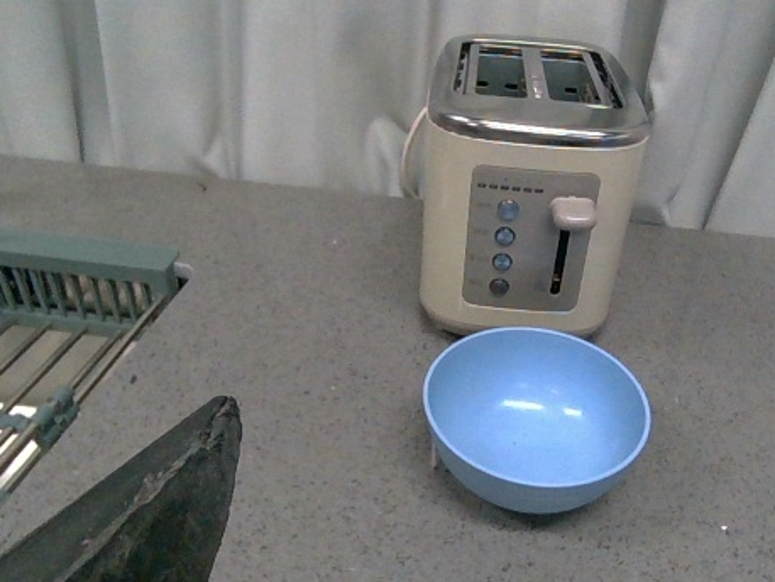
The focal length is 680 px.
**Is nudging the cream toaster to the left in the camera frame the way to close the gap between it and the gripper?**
yes

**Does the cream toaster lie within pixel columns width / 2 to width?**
yes

